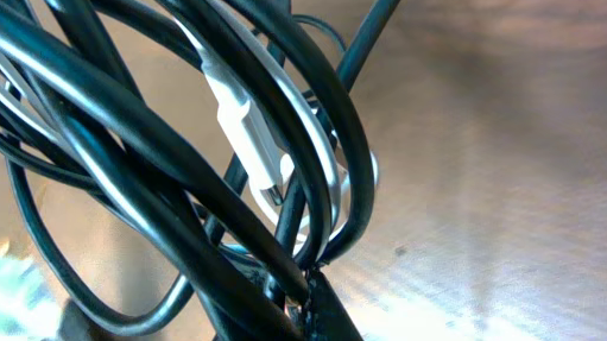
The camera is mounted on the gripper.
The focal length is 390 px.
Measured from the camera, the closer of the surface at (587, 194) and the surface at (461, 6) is the surface at (587, 194).
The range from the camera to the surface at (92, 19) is 6.1 cm.
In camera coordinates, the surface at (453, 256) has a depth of 23.9 cm.
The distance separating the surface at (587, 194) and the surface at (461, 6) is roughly 14.3 cm.
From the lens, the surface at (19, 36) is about 5.7 cm away.
